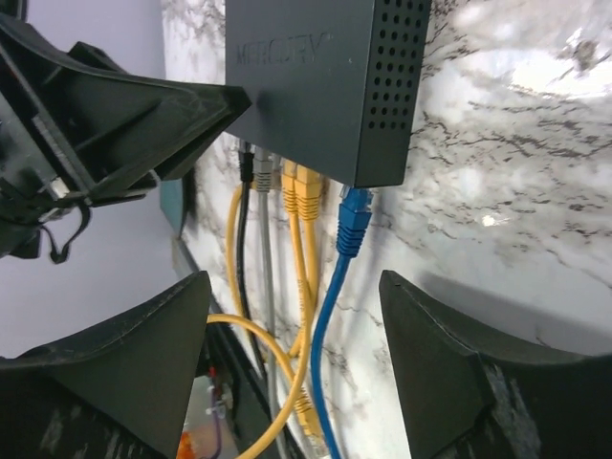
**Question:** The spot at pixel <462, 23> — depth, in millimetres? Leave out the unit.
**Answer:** 120

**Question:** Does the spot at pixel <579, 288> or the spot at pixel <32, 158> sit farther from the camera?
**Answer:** spot at pixel <32, 158>

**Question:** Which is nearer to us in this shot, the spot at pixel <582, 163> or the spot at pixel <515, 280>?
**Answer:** spot at pixel <582, 163>

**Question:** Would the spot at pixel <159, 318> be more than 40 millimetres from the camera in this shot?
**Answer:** yes

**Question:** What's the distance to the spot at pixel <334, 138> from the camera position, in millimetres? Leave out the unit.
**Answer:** 148

